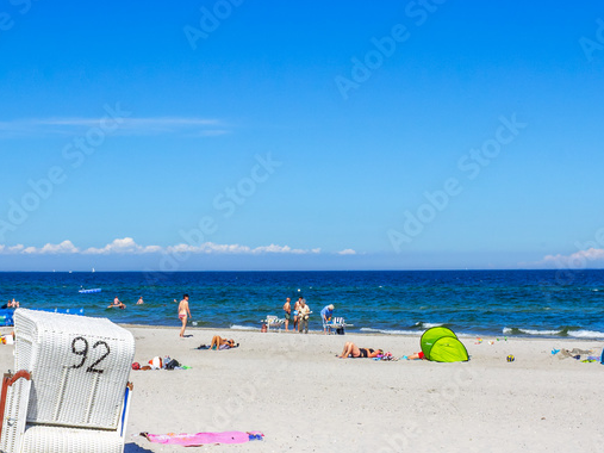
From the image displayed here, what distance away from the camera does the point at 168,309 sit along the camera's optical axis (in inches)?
2326

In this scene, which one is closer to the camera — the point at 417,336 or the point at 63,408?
the point at 63,408

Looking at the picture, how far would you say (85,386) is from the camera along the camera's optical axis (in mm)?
10472

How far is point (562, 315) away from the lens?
171 feet

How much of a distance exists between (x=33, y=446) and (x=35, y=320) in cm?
150

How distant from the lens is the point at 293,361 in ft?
83.5

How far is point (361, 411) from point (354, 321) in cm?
3404

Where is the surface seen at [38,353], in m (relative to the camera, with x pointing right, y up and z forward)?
(-3.08, -1.49, 10.12)

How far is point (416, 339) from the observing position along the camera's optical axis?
35.0 metres

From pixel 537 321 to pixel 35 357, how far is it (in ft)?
135

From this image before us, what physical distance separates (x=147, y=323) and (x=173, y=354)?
18770 mm

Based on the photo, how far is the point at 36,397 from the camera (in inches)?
407

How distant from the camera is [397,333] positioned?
4026 centimetres

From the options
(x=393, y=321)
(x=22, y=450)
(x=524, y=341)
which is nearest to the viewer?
(x=22, y=450)

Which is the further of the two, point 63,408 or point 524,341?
point 524,341

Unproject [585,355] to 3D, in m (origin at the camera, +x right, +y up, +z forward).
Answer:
(9.20, -4.20, 27.60)

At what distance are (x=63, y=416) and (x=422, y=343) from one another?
1709 cm

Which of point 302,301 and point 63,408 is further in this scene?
point 302,301

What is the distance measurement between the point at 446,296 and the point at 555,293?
9.90 meters

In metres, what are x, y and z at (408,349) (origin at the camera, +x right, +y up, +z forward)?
(3.67, -4.26, 29.51)

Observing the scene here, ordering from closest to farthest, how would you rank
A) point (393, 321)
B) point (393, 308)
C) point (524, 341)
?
point (524, 341) < point (393, 321) < point (393, 308)

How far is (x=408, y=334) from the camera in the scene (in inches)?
1543

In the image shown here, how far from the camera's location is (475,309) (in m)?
60.1
